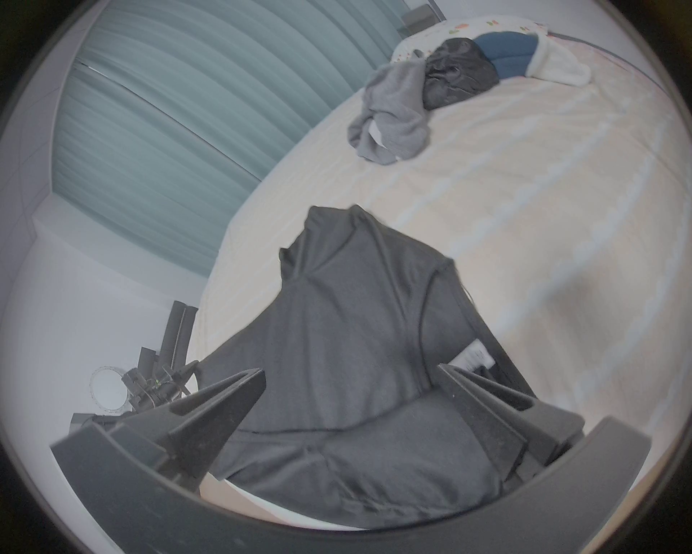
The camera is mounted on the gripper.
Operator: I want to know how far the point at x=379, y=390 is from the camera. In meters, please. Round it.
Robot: 0.14 meters.
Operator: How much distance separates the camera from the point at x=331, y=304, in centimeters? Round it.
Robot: 22 centimeters.
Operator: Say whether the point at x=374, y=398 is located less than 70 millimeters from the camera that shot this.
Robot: No.
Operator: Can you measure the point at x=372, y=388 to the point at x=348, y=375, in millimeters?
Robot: 27 millimeters.
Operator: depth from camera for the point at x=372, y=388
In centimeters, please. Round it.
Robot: 15 centimeters.
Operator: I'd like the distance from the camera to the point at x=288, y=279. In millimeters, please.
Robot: 312 millimeters.
